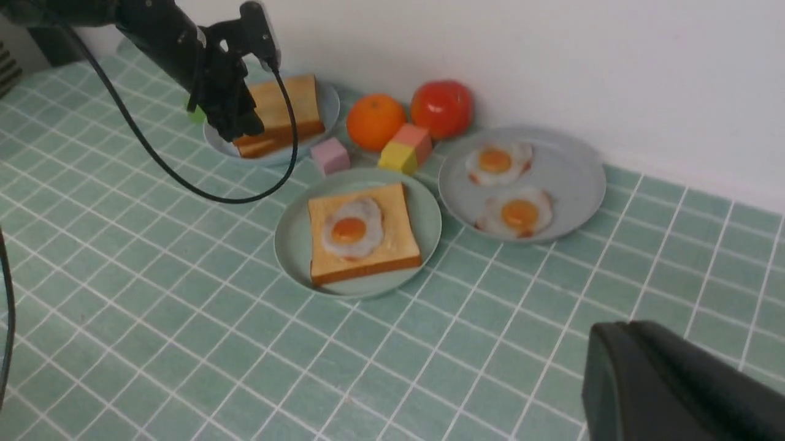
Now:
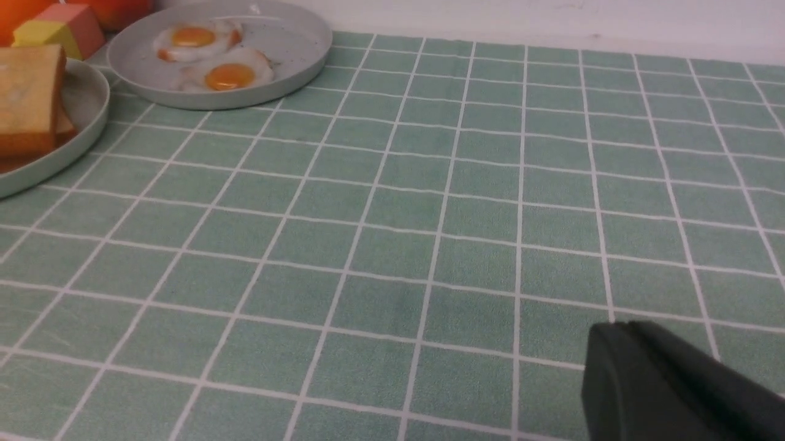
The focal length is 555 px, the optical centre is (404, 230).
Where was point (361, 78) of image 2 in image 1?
[622, 228]
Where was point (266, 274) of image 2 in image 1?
[532, 411]
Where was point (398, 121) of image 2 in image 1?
[646, 286]
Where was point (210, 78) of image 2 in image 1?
[505, 211]
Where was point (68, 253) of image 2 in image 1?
[415, 354]
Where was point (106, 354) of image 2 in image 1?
[437, 440]
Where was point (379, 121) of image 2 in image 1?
[630, 283]
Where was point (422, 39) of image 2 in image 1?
[684, 188]
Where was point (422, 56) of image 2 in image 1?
[681, 211]
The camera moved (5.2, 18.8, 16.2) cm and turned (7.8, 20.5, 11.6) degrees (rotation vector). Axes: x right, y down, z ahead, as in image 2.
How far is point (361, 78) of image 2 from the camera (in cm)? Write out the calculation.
In image 1: (622, 228)
Lens distortion: small
With the camera's turn undone = (622, 228) rotated by (-7.8, -20.5, -11.6) degrees = (418, 280)
Shift in y = 280 - 78 = 202 px
Pixels from centre = 280 - 230 = 50 px
Depth = (focal length * move down - pixels from centre * move ahead) / shift = (555 * 18.8 - 50 * 16.2) / 202 = (10434 - 810) / 202 = 9624 / 202 = 47.6 cm
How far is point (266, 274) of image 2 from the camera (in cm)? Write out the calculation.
In image 1: (532, 411)
Lens distortion: small
With the camera's turn undone = (532, 411) rotated by (-7.8, -20.5, -11.6) degrees = (376, 482)
Shift in y = 482 - 274 = 208 px
Pixels from centre = 482 - 230 = 252 px
Depth = (focal length * move down - pixels from centre * move ahead) / shift = (555 * 18.8 - 252 * 16.2) / 208 = (10434 - 4082.4) / 208 = 6351.6 / 208 = 30.5 cm
